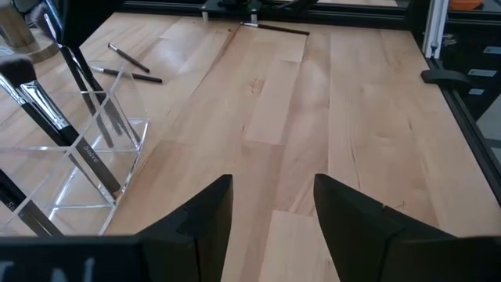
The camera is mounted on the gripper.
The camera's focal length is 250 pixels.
(1) To approach the makeup brush at (16, 65) from its side facing toward the gripper, should you come in from the left or right, in the camera's view?
Solution: Right.
(2) Shifting the gripper to the camera's left: is that moving closer to the makeup brush at (16, 65)?
Solution: Yes.
(3) To get the holder at (55, 172) more centred, should the arm rotate the camera a bit right?
Solution: No.
